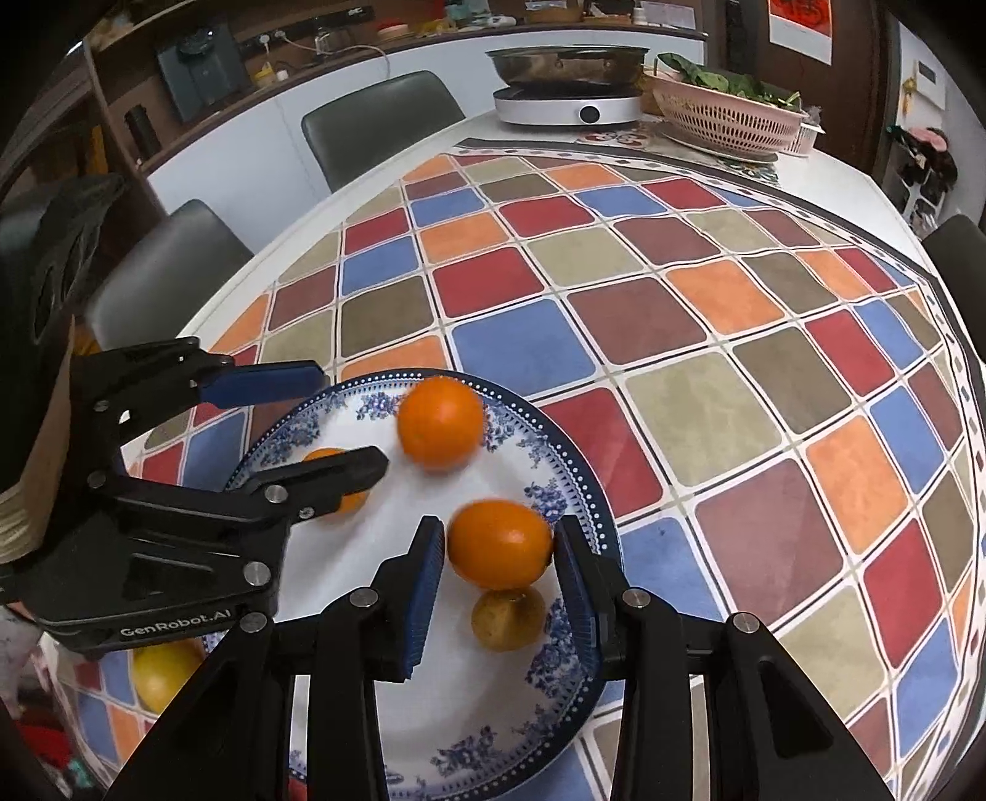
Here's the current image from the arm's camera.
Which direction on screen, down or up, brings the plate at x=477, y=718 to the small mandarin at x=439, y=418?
up

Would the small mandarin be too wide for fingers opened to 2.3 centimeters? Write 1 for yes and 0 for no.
1

